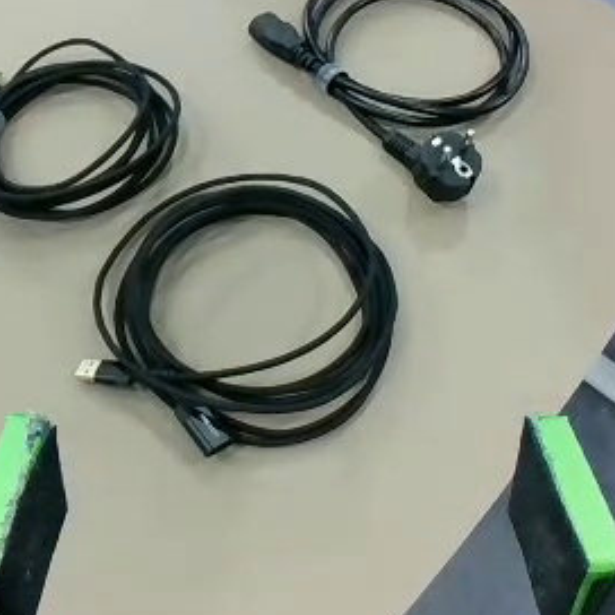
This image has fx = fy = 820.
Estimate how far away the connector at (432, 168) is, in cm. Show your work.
Real size ≈ 3.7 cm
Edges: (432, 136), (432, 200)
Size in the image = 200 - 136 = 64 px
Distance = focal length · real size / size in the image = 820 · 3.7 / 64 = 47.4 cm
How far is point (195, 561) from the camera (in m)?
0.382
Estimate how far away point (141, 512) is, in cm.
39.5
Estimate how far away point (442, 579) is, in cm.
119.7
